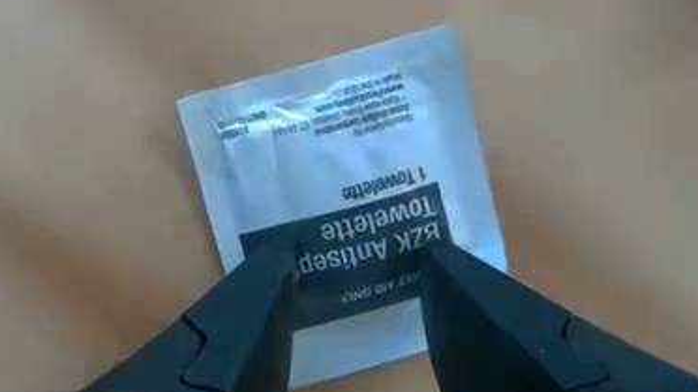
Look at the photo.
How far does the camera sit from the spot at pixel (301, 334)?
A. 65mm B. 99mm C. 42mm
B

Which is nearer to us in this shot, the spot at pixel (295, 361) or the spot at pixel (175, 327)?
A. the spot at pixel (295, 361) B. the spot at pixel (175, 327)
B

Is the spot at pixel (590, 372) further away from the camera than the spot at pixel (27, 299)?
A. No B. Yes
A

How far into the scene is the spot at pixel (256, 376), counting from the camera?
A. 33mm B. 15mm C. 154mm D. 71mm
D

From this vantage point, how far off is the spot at pixel (505, 115)?
A. 61mm B. 97mm C. 153mm
B

